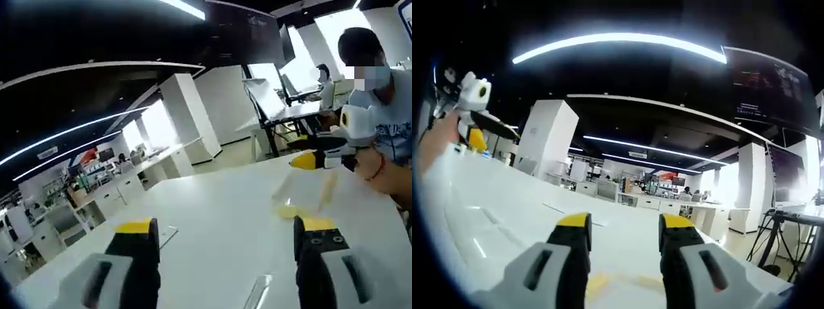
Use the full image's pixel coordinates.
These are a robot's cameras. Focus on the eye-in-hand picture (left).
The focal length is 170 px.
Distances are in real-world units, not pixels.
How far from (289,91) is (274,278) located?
1.595 metres

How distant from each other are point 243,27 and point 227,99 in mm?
4092

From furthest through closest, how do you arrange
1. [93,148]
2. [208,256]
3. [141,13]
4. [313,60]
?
1. [93,148]
2. [313,60]
3. [141,13]
4. [208,256]

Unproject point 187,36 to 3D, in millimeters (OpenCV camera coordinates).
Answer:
(-454, -2476, 2876)

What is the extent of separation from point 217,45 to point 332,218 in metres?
0.745

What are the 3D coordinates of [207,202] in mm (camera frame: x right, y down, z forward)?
(1, 181, 610)

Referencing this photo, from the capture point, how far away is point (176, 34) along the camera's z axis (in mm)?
2639

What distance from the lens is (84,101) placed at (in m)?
2.966

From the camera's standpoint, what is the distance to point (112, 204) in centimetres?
197.0

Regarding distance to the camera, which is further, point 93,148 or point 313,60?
point 93,148

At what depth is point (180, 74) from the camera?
4.184m

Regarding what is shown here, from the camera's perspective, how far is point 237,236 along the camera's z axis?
0.362 m

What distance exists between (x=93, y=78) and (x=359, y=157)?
12.033 ft

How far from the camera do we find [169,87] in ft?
14.047

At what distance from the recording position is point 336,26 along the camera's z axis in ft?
8.005

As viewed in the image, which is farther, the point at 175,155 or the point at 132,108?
the point at 132,108

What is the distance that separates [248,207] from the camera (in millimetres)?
462
